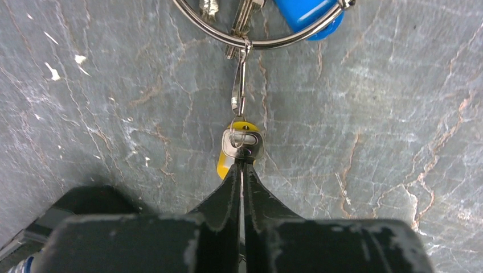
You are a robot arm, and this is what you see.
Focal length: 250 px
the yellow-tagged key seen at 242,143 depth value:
13 cm.
